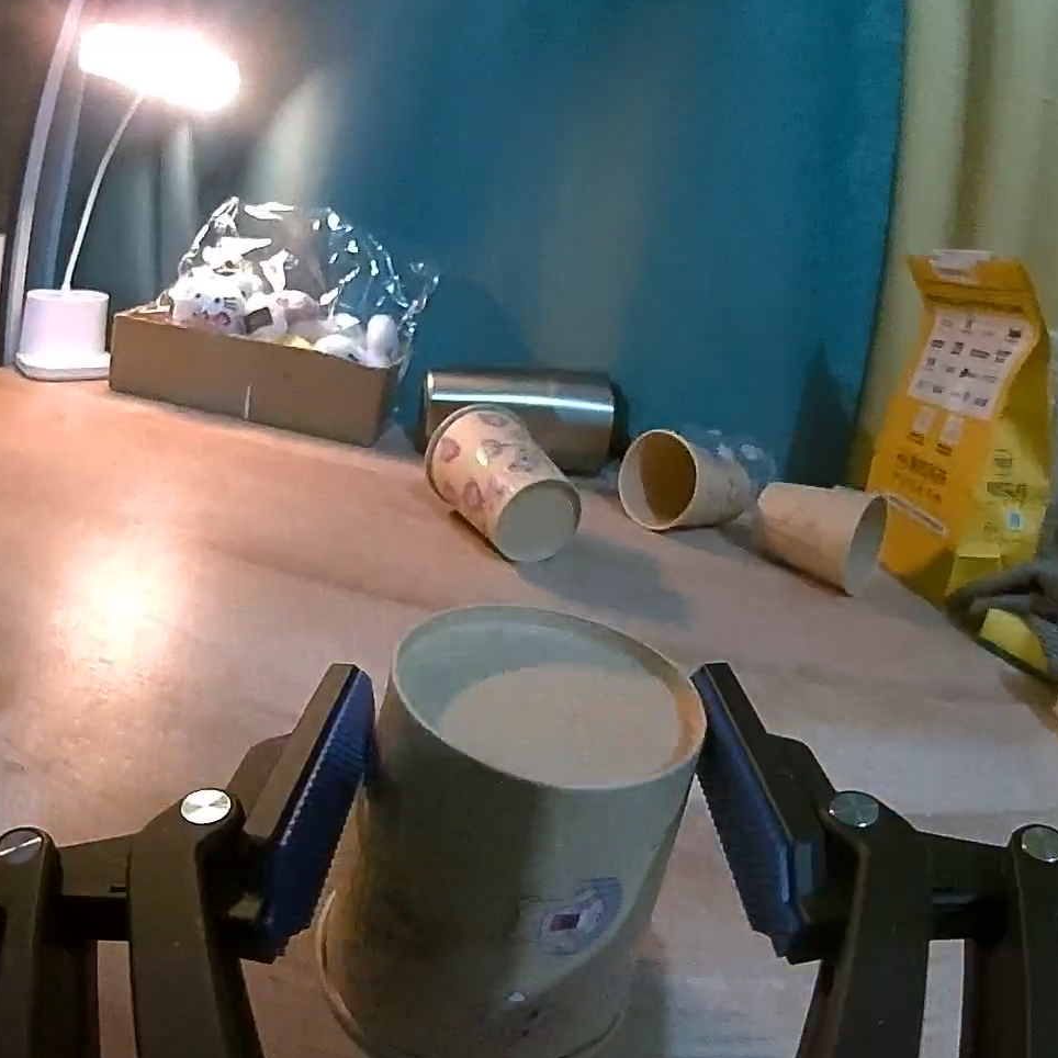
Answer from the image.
Imagine wiping the image blank with a sideways stroke beginning at the right border. Does the desk lamp vanish ahead of the centre point?
No.
If this photo were rotated a quarter turn anticlockwise, which part would the desk lamp end up in, bottom or top?
Bottom.
